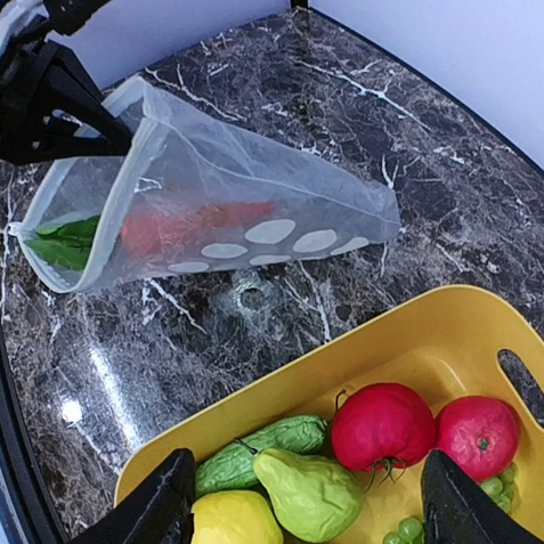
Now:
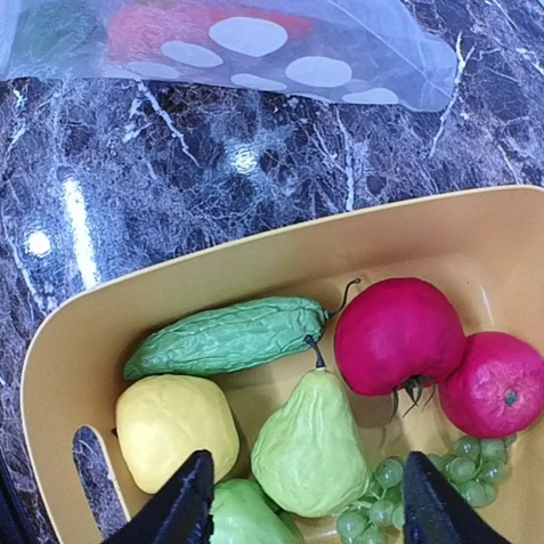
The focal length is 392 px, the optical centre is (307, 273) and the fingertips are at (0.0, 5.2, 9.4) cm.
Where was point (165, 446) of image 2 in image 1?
[225, 542]
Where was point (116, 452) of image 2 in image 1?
out of view
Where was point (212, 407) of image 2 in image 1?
[256, 510]
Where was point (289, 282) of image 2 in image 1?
[293, 406]
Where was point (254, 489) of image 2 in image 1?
out of view
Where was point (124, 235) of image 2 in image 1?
[162, 397]
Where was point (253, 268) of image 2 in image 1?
[265, 401]
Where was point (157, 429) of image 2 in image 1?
[217, 531]
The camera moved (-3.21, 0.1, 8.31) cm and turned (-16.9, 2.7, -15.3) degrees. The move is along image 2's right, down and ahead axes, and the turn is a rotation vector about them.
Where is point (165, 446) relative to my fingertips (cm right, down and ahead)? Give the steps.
In image 1: (225, 542)
Lens distortion: too large to triangulate
Depth ≈ 17.9 cm
Right of the camera ≈ -7.3 cm
Down from the camera ≈ 8.9 cm
Offset = (right, down, depth) − fingertips = (-7.3, 8.9, 17.9) − (0.0, 5.2, 9.4) = (-7.3, 3.7, 8.5) cm
Between the fingers? no
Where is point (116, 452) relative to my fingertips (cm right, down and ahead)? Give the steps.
In image 1: out of view, so can't triangulate
Depth ≈ 19.5 cm
Right of the camera ≈ -11.2 cm
Down from the camera ≈ 10.5 cm
Offset = (right, down, depth) − fingertips = (-11.2, 10.5, 19.5) − (0.0, 5.2, 9.4) = (-11.2, 5.3, 10.1) cm
Between the fingers? no
